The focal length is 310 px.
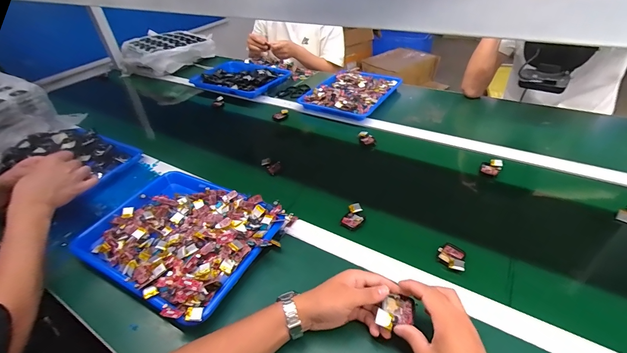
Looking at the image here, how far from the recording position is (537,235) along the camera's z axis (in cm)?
102.9

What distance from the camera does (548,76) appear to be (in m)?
0.740

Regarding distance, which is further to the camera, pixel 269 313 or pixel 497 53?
pixel 497 53

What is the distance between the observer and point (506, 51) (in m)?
0.924

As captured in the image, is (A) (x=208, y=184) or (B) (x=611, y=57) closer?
(A) (x=208, y=184)

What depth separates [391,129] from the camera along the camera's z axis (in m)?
0.857

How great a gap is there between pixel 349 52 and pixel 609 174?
2025 millimetres

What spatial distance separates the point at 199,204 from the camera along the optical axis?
62.8 centimetres

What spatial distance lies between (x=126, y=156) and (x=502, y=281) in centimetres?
85.7

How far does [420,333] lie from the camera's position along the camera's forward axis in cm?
36.8

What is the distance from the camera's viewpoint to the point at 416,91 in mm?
1030

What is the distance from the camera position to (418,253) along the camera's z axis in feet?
1.752

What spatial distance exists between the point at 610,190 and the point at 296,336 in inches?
37.92

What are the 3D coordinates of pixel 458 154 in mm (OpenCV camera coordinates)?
(513, -77, 1099)

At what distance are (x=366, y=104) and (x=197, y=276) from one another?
660mm

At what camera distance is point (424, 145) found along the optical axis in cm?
112.6

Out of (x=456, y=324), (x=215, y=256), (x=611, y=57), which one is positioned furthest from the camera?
(x=611, y=57)

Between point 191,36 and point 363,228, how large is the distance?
123.6 cm

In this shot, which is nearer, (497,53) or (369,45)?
(497,53)

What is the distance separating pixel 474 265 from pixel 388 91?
65.0 cm

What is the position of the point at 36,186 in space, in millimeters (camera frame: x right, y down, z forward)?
(-466, 16, 522)

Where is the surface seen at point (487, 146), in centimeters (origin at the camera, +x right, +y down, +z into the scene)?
(42.5, -7.2, 75.4)

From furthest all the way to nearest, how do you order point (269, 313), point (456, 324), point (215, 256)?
point (215, 256)
point (269, 313)
point (456, 324)
